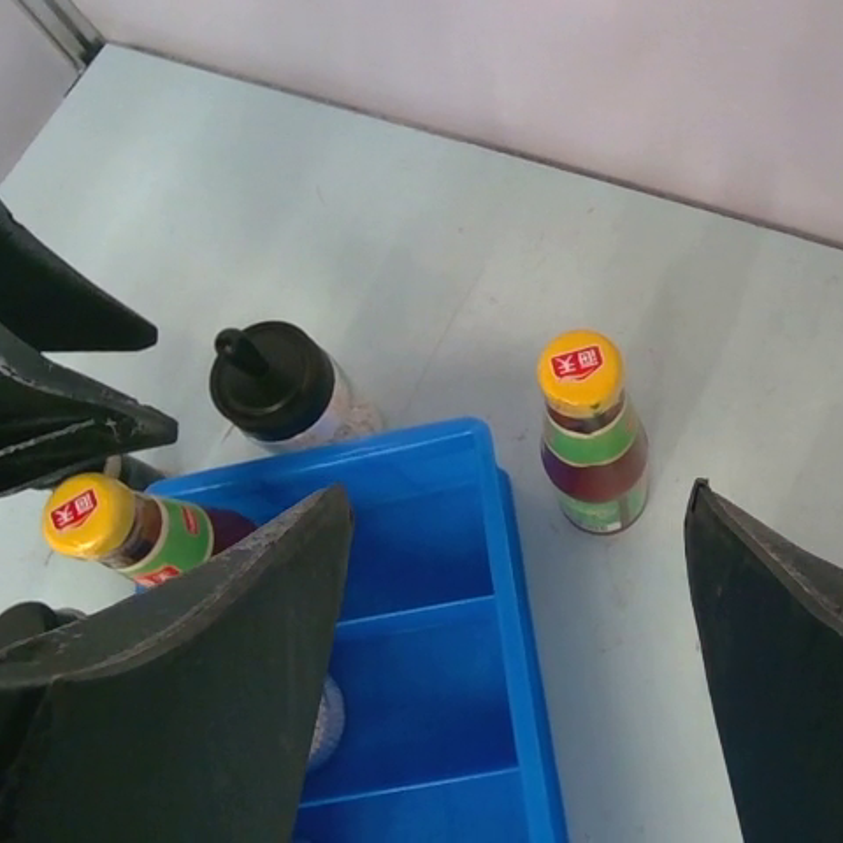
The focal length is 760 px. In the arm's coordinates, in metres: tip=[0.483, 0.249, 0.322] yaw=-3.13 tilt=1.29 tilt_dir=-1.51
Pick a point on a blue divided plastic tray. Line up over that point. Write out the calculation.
Blue divided plastic tray: at (420, 754)
Where the gripper would land: (605, 657)
Error right in the picture ≈ -0.105 m
Error up in the picture ≈ -0.052 m
Picture right, in the arm's axes = (cos(yaw), sin(yaw)) = (cos(-3.13), sin(-3.13)) = (-1.000, -0.012)
Picture up, in the arm's axes = (-sin(yaw), cos(yaw)) = (0.012, -1.000)
Move = error right × picture right + error up × picture up = -0.105 × (-1.000, -0.012) + (-0.052) × (0.012, -1.000) = (0.104, 0.053) m
Goal = tip + move = (0.483, 0.249) + (0.104, 0.053) = (0.587, 0.302) m
Length of the move = √(0.104² + 0.053²) = 0.117 m
Lined up to begin with (within 0.02 m)? 0.117 ≥ 0.02, so no
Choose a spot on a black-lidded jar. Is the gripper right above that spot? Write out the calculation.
Black-lidded jar: at (285, 396)
Where the gripper would land: (605, 657)
Error right in the picture ≈ -0.155 m
Error up in the picture ≈ 0.121 m
Picture right, in the arm's axes = (cos(yaw), sin(yaw)) = (cos(-3.13), sin(-3.13)) = (-1.000, -0.012)
Picture up, in the arm's axes = (-sin(yaw), cos(yaw)) = (0.012, -1.000)
Move = error right × picture right + error up × picture up = -0.155 × (-1.000, -0.012) + 0.121 × (0.012, -1.000) = (0.156, -0.119) m
Goal = tip + move = (0.483, 0.249) + (0.156, -0.119) = (0.639, 0.130) m
Length of the move = √(0.156² + (-0.119)²) = 0.196 m
Lined up (within 0.02 m)? 0.196 ≥ 0.02, so no
